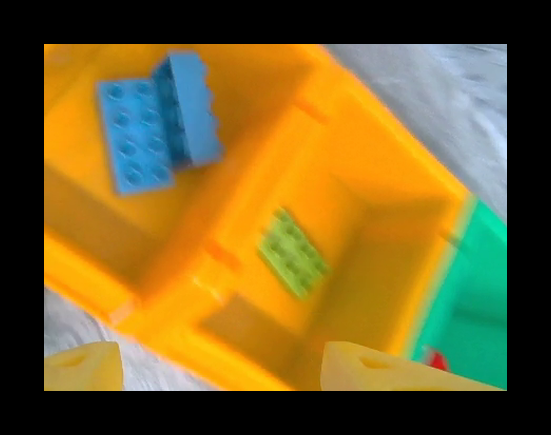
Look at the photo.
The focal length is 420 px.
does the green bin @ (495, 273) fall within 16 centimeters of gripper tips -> no
